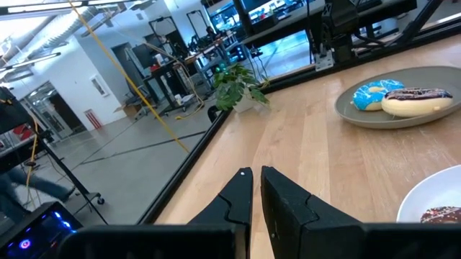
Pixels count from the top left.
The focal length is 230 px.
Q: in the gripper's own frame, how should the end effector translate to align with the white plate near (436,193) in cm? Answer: 19.3 centimeters to the right; 8.1 centimeters down.
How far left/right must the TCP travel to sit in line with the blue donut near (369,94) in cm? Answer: 22.9 centimeters to the right.
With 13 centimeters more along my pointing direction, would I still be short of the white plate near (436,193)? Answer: No.
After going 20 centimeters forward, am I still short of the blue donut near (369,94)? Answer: Yes.
